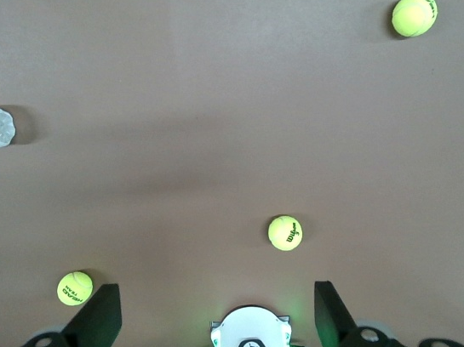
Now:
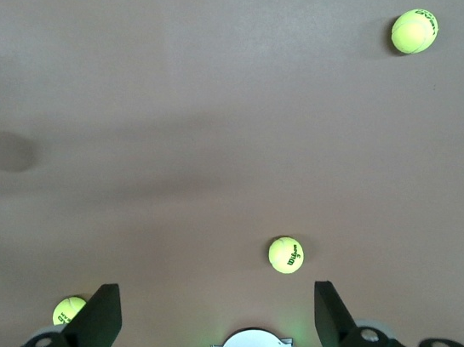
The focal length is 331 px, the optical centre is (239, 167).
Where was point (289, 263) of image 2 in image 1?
[287, 240]
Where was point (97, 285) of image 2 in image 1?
[100, 260]
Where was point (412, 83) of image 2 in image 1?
[411, 67]
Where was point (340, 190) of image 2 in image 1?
[338, 170]
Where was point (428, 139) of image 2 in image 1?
[425, 121]
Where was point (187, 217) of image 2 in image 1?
[190, 194]
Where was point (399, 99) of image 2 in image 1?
[398, 81]
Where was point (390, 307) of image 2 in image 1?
[384, 286]
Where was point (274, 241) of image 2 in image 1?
[274, 220]
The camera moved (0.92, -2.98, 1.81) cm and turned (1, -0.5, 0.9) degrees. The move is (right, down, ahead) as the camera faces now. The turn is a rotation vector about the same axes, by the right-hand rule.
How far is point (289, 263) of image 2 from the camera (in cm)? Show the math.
Same point in image 1: (287, 240)
Lens distortion: small
Without the rotation = (287, 240) rotated by (-1, 0.5, -0.9) degrees = (291, 245)
Shift in y = 245 - 263 = -18 px
Pixels from centre = 245 - 167 = 78 px
Depth = (focal length * move down - pixels from centre * move ahead) / shift = (331 * (-2.98) - 78 * 1.81) / (-18) = (-986.38 - 141.18) / (-18) = -1127.56 / (-18) = 62.6 cm
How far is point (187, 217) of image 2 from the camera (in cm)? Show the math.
Same point in image 1: (190, 194)
Lens distortion: small
Without the rotation = (190, 194) rotated by (-1, 0.5, -0.9) degrees = (193, 201)
Shift in y = 201 - 217 = -16 px
Pixels from centre = 201 - 167 = 34 px
Depth = (focal length * move down - pixels from centre * move ahead) / shift = (331 * (-2.98) - 34 * 1.81) / (-16) = (-986.38 - 61.54) / (-16) = -1047.92 / (-16) = 65.5 cm
